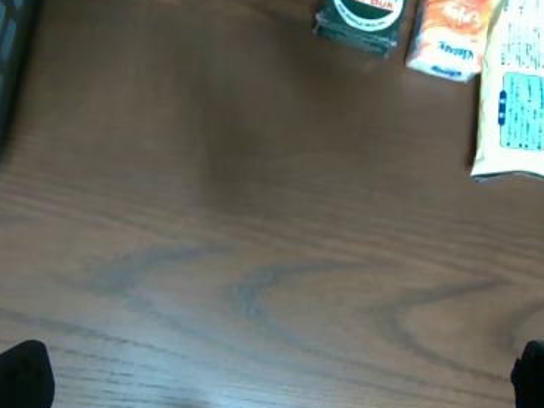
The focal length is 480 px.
(1) Is the target, the green packet at (358, 18), left or right of where the fingers are?
Solution: Right.
(2) How much farther forward along the gripper's axis is the green packet at (358, 18) than the fingertips? Give it in cm. Roughly is fine. Say it as you would aloud.
Solution: Thirty-one centimetres.
(3) Up-down offset from the TCP line to the green packet at (358, 18), per the wrist camera? Give it in cm. Roughly is fine. Say it as you would aloud.
Solution: Up by four centimetres.
